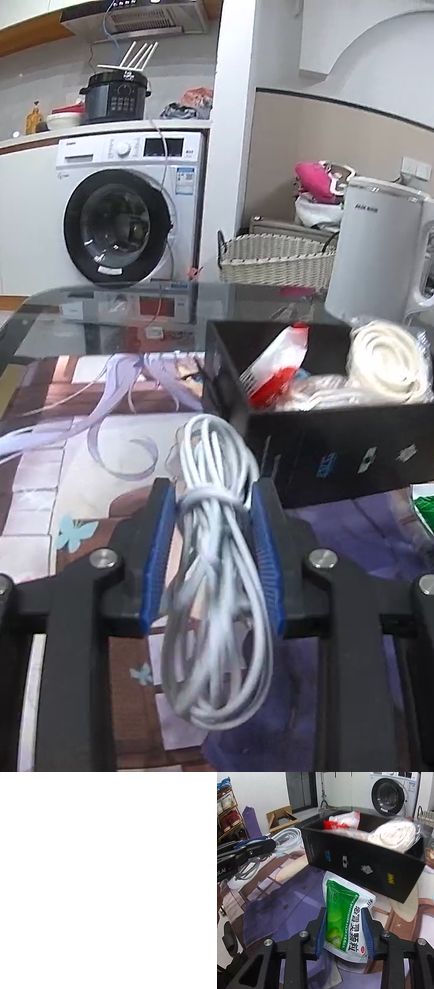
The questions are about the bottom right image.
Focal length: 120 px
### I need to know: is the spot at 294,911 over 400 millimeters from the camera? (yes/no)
No

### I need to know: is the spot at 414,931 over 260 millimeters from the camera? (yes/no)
No

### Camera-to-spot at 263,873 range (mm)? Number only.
228

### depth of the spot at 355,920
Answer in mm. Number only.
106

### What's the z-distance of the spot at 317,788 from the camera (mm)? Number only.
1851

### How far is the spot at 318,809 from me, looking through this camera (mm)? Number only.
2165

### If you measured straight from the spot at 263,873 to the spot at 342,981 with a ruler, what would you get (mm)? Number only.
230

